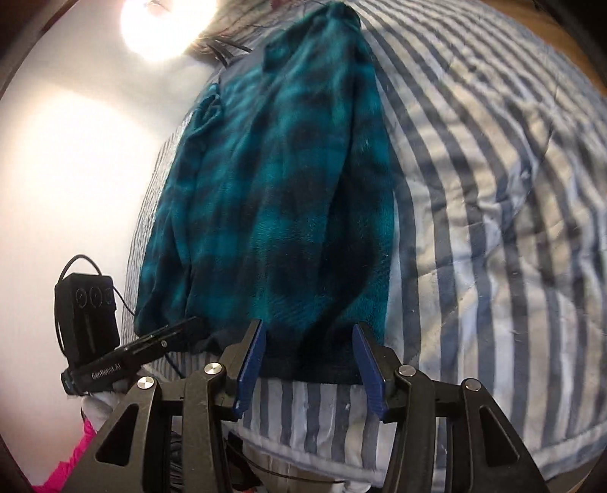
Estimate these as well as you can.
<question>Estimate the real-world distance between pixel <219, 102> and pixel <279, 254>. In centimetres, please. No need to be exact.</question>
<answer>38 cm</answer>
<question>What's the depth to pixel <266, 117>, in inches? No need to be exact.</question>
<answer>9 in</answer>
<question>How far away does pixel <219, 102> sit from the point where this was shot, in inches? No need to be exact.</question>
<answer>14 in</answer>
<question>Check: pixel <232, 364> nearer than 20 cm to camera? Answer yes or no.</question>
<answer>yes</answer>
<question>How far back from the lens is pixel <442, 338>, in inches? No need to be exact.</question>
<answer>4 in</answer>
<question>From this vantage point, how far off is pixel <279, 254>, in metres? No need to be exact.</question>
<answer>0.16 m</answer>
